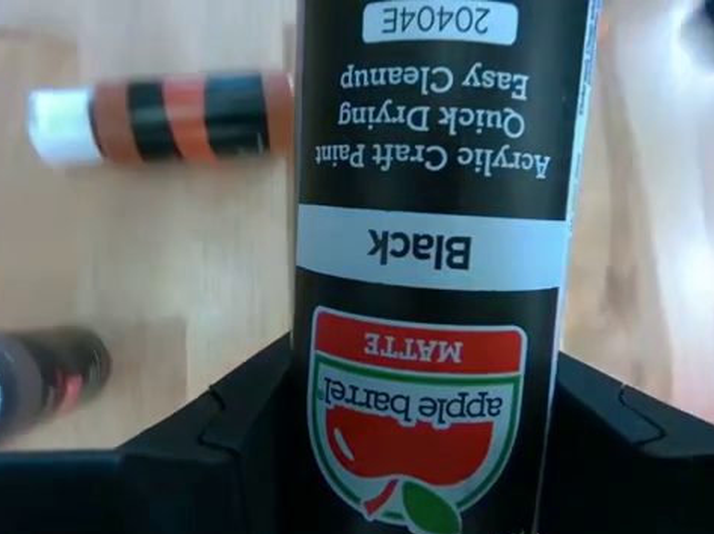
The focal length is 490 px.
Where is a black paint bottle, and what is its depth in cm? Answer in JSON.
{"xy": [446, 82], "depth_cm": 6.8}
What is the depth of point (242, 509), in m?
0.061
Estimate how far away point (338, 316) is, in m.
0.074
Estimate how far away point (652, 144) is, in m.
0.287
